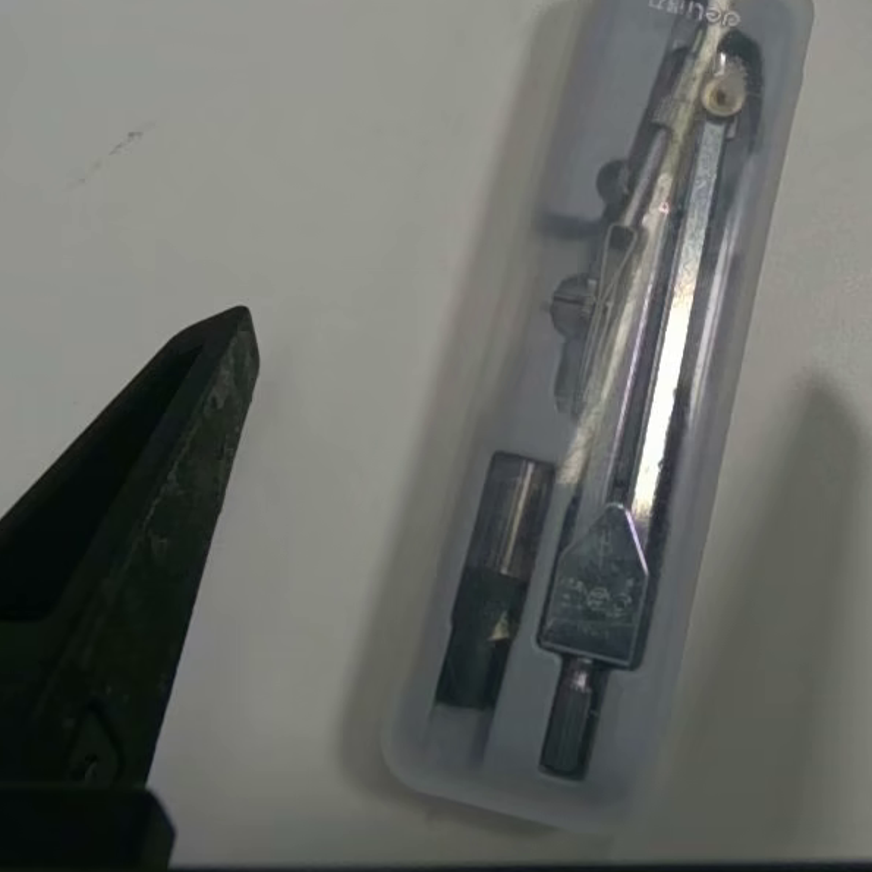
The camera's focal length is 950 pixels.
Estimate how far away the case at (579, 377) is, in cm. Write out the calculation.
Actual size ≈ 3.7 cm
Edge pixels: (494, 355), (728, 415)
Size in pixels = √((728 - 494)² + (415 - 355)²) = 242 px
Distance from the camera = focal length × actual size / size in pixels = 950 × 3.7 / 242 = 14.5 cm
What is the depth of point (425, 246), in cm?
16.0
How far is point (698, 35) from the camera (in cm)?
15.3
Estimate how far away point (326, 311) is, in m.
0.16
